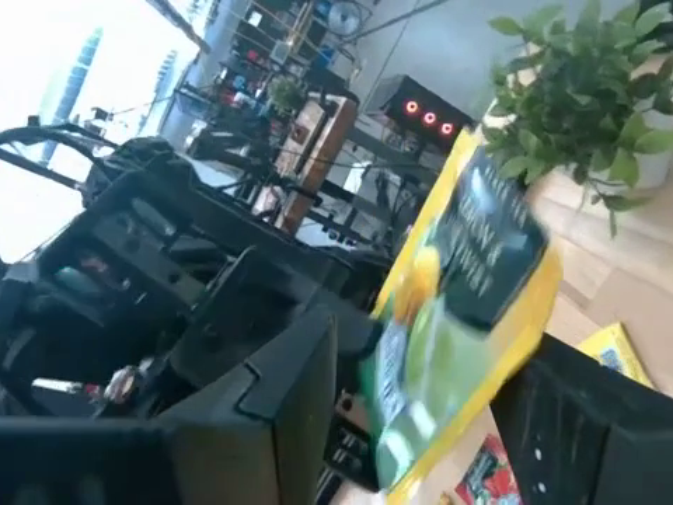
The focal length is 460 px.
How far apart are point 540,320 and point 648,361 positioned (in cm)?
30.3

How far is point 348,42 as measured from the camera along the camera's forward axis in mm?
4103

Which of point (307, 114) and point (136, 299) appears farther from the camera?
point (307, 114)

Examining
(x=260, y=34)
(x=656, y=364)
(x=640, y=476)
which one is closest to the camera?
(x=640, y=476)

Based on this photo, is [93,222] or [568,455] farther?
[93,222]

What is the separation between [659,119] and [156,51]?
4.75 meters

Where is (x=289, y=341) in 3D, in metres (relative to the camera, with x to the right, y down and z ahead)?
(-0.008, 0.016, 0.083)

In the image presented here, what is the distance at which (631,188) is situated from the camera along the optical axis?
0.29 m

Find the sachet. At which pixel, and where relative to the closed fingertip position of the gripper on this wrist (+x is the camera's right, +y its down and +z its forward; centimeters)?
[464, 300], offset (0.8, -0.8, -1.4)

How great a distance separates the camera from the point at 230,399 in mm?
63

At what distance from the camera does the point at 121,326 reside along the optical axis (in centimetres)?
19.1

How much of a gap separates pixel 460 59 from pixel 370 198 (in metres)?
1.27

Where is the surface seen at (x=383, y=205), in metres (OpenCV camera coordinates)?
(0.266, -0.262, 2.522)

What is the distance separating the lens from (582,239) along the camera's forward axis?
401 mm

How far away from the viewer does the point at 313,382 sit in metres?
0.08

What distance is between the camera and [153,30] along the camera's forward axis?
4253mm

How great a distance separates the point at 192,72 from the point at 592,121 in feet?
14.41

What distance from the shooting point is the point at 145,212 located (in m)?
0.20
